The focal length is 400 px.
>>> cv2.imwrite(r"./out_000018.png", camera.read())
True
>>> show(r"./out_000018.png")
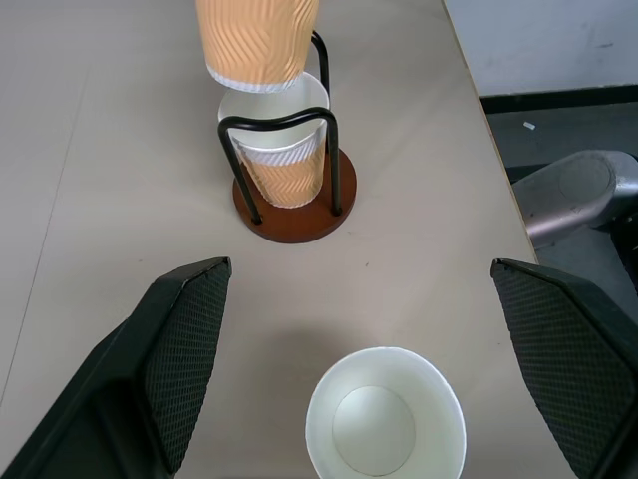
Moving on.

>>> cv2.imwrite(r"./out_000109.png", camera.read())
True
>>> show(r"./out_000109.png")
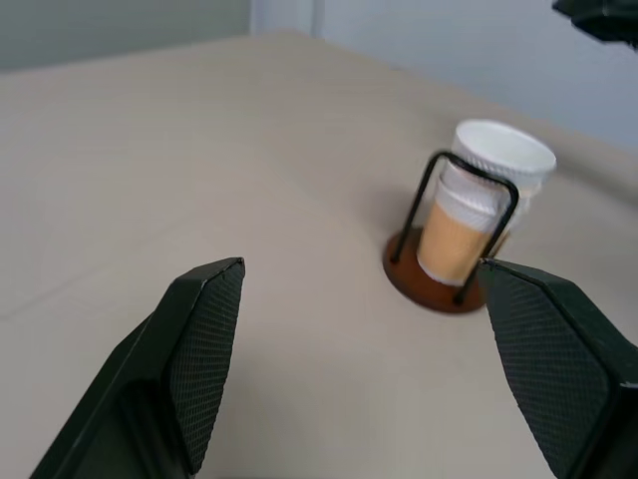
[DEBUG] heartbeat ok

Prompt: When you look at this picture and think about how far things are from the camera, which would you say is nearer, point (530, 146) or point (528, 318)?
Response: Point (528, 318).

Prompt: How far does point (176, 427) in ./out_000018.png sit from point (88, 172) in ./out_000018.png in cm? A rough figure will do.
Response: 37 centimetres.

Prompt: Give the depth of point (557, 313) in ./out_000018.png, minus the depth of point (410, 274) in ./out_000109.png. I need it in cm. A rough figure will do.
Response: -25 centimetres.

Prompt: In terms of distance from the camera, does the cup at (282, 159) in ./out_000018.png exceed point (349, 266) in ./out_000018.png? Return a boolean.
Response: False

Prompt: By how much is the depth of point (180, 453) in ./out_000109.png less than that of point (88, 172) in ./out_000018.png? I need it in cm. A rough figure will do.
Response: 30 centimetres.

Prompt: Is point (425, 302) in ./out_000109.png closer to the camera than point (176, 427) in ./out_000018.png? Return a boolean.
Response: False

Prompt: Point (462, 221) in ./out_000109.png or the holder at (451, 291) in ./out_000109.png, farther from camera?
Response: The holder at (451, 291) in ./out_000109.png.

